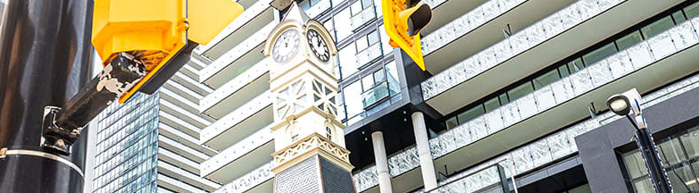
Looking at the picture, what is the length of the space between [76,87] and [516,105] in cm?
3547

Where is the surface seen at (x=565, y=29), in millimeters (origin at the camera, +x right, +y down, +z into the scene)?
(10901, -3357, 37815)

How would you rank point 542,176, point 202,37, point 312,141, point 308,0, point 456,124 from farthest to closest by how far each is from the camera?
point 308,0
point 456,124
point 542,176
point 312,141
point 202,37

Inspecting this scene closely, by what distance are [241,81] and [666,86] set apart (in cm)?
2849

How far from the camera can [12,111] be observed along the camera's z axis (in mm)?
3499

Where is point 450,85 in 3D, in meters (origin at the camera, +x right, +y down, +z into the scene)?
(5.51, -0.60, 40.52)

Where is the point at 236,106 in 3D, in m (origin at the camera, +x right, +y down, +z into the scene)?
(-8.53, 0.77, 54.30)

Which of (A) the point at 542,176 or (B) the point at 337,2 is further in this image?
(B) the point at 337,2

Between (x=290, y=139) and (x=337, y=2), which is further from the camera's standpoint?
(x=337, y=2)

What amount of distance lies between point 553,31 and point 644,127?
26.5m

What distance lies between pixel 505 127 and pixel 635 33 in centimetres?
844

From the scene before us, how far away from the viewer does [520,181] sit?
35509 mm

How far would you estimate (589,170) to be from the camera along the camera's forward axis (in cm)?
2752

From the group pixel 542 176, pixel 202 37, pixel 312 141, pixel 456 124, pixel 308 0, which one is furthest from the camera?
pixel 308 0

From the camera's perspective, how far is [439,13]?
44.1 m

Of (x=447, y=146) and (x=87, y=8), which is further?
(x=447, y=146)

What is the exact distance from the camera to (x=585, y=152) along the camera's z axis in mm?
27909

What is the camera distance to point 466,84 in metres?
40.3

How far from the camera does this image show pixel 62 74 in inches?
149

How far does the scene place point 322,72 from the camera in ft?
104

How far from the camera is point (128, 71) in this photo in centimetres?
290

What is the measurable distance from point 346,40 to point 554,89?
13.7 meters

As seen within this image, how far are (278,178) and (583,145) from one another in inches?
464
